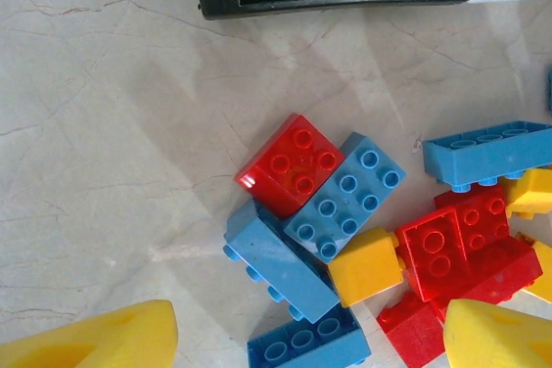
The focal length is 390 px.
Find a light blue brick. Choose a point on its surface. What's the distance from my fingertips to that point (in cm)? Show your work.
Where the fingertips would meet: at (310, 320), depth ≈ 9.3 cm
Light blue brick: at (277, 261), depth ≈ 18.2 cm
Forward = object depth - fingertip depth = 18.2 - 9.3 = 8.9 cm
Right of the fingertips ≈ -1.5 cm
Down from the fingertips ≈ 0.6 cm
Distance = √(forward² + right² + down²) = √(8.9² + (-1.5)² + 0.6²) = 9.0 cm
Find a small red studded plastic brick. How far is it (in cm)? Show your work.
Location: (297, 160)
Edges: (260, 200), (320, 134)
Size in the image = √((320 - 260)² + (200 - 134)²) = 89 px
True size ≈ 4.5 cm
Depth = focal length · true size / size in the image = 390 · 4.5 / 89 = 19.7 cm
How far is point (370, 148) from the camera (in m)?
0.192
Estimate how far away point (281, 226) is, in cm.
19.8
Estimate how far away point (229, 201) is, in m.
0.203
